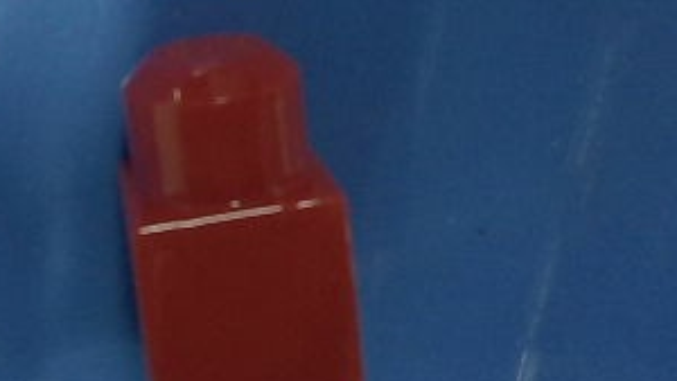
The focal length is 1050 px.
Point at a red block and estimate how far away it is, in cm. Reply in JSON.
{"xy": [238, 215], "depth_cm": 14.4}
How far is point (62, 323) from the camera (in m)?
0.176
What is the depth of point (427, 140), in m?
0.177
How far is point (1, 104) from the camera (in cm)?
16.6
